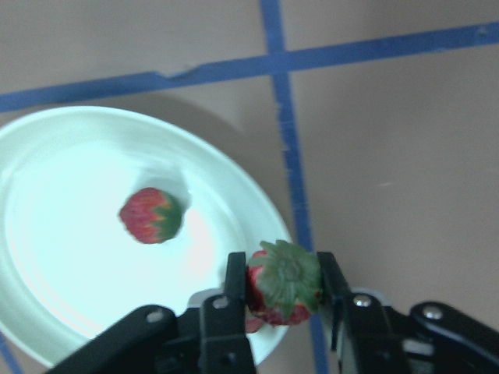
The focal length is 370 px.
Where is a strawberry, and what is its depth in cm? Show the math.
Pixel: (151, 213)
Edge pixels: (131, 196), (175, 235)
Size in the image = sqrt((175 - 131)**2 + (235 - 196)**2) = 59 px
True size ~ 3.2 cm
Depth = focal length * true size / size in the image = 370 * 3.2 / 59 = 20.1 cm
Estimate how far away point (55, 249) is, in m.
0.230
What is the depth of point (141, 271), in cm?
23.4
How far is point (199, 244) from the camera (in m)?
0.223
